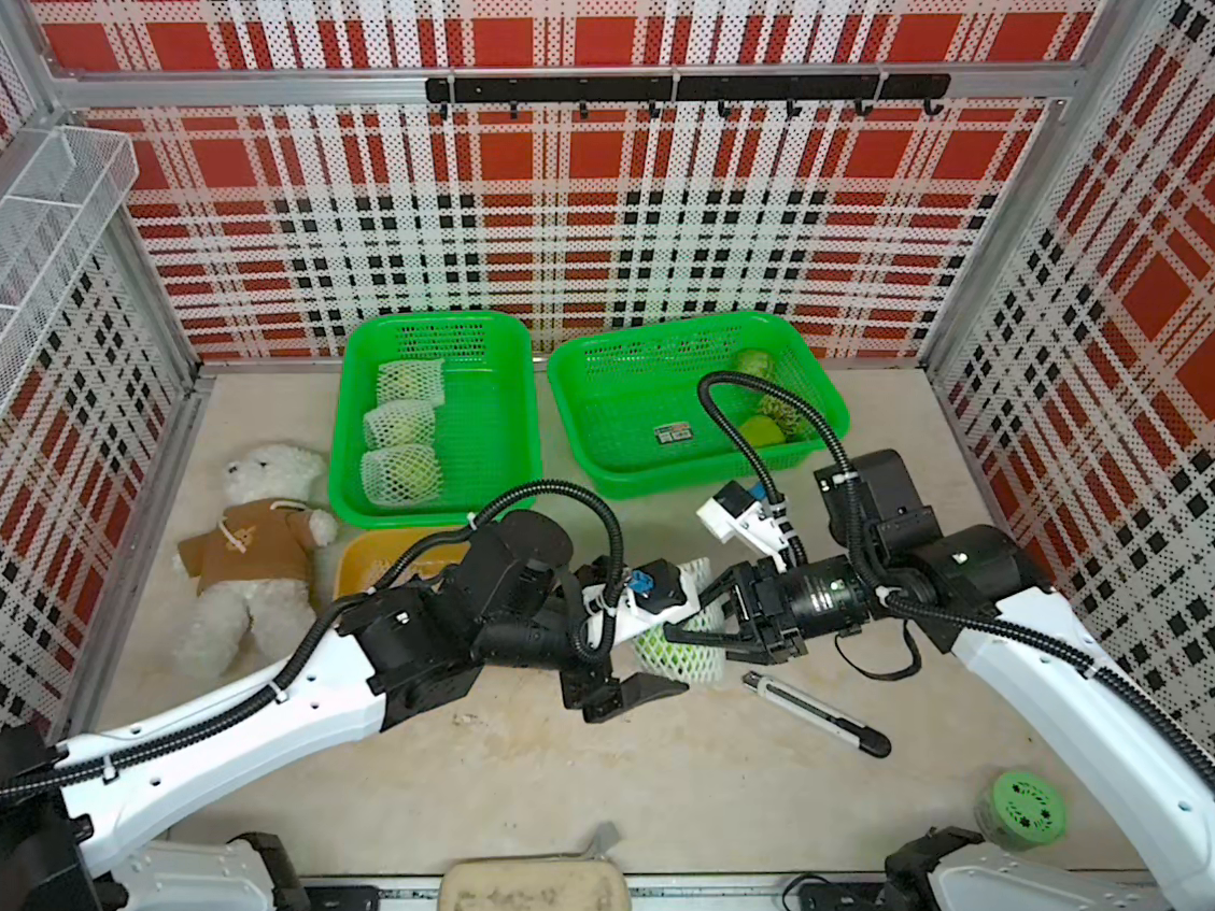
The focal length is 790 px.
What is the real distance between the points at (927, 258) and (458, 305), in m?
0.69
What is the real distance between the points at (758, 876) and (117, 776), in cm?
63.1
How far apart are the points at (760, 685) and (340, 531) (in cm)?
52.1
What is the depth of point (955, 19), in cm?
87.0
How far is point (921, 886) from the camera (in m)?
0.65
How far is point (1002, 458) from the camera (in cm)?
111.3
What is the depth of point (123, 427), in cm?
110.3
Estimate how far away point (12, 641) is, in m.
0.86
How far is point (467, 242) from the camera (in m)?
1.13
